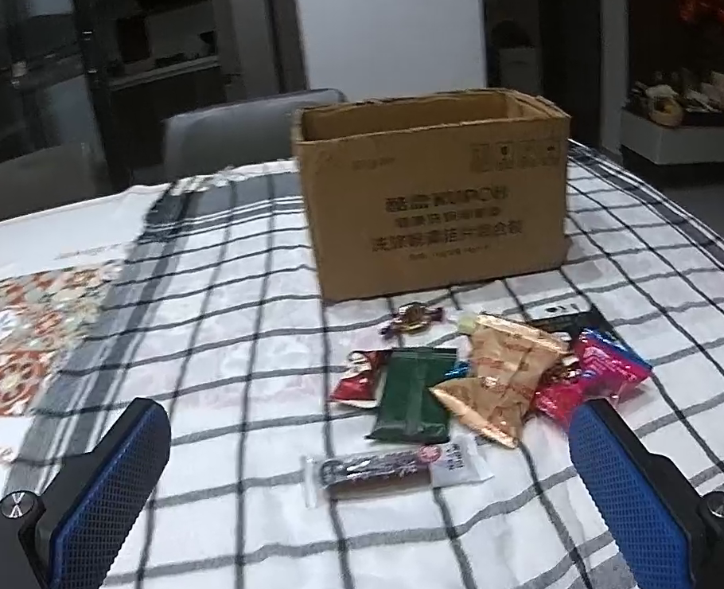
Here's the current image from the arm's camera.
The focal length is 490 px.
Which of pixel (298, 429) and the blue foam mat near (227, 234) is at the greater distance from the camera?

Not found

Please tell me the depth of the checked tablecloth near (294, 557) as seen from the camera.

241 millimeters

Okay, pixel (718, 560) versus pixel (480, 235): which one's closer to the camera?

Pixel (718, 560)

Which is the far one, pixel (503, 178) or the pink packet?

Pixel (503, 178)

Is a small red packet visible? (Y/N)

Y

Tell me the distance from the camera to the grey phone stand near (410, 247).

Not in this picture

